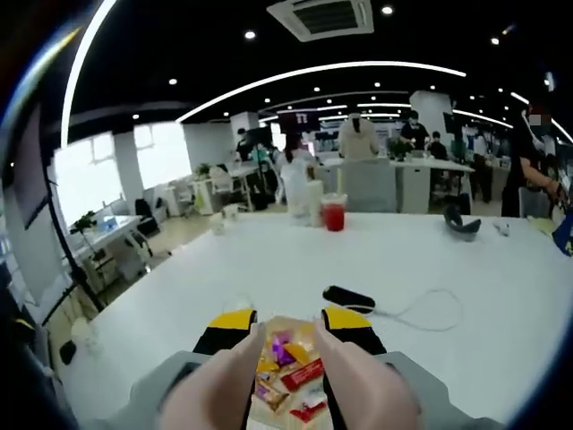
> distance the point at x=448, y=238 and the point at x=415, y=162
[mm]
About 2392 millimeters apart.
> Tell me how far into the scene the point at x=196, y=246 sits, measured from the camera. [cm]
Looks like 72.4 centimeters.
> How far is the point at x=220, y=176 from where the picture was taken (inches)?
It's 124.2 inches away.
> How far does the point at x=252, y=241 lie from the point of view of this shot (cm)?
The camera is 70.8 centimeters from the point at x=252, y=241.
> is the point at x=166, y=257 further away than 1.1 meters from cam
Yes
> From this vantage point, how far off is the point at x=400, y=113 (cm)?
Around 478.8 centimeters.
